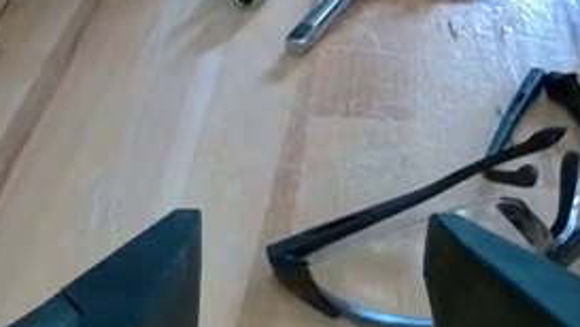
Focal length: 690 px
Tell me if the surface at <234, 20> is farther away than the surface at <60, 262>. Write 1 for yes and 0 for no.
1

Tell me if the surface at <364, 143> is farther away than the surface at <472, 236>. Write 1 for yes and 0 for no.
1

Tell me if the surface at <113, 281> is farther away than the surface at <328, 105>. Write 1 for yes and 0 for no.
0

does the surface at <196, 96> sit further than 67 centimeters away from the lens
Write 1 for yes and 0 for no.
0

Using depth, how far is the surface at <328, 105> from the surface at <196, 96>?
6 centimeters

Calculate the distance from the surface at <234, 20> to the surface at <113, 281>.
27 centimeters

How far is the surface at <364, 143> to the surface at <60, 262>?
12 centimeters

